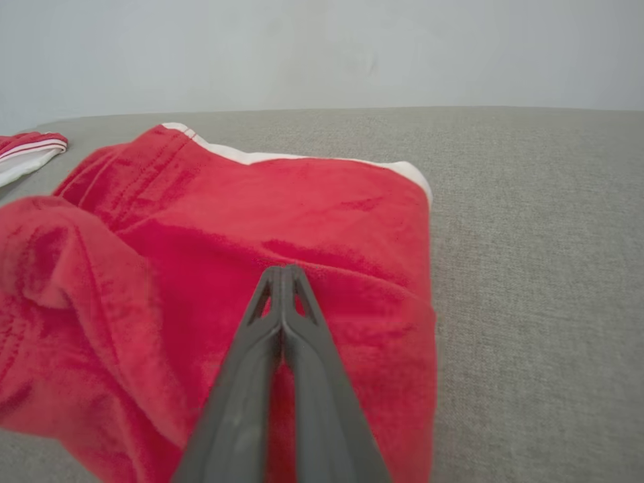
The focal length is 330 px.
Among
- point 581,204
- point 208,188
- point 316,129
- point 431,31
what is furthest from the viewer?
point 431,31

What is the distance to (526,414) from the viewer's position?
0.379 ft

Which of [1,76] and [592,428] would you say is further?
[1,76]

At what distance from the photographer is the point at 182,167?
0.167 meters

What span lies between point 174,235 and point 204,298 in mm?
30

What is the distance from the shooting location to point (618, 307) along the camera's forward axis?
0.141 m

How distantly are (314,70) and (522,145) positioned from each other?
35.5cm

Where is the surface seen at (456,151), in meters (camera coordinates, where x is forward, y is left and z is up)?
(0.252, -0.098, 0.066)

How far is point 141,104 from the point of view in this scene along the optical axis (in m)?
0.626

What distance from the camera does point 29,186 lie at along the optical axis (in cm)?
28.8

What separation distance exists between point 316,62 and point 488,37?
8.83 inches

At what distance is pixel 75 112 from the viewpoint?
0.678 metres

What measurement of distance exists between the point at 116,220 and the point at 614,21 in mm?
534

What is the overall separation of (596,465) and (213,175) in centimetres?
19.3

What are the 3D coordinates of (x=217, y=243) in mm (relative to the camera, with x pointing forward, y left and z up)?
(126, 41, 0)

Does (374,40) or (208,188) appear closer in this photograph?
(208,188)

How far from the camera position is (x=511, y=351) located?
0.434 feet

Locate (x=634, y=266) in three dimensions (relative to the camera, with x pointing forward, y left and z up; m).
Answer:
(0.156, -0.143, -0.012)

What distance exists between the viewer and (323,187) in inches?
6.10

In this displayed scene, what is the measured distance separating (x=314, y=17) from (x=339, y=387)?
52.4 cm

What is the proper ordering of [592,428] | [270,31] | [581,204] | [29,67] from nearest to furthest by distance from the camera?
[592,428], [581,204], [270,31], [29,67]

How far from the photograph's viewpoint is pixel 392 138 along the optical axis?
282 mm

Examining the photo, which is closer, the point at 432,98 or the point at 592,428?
the point at 592,428
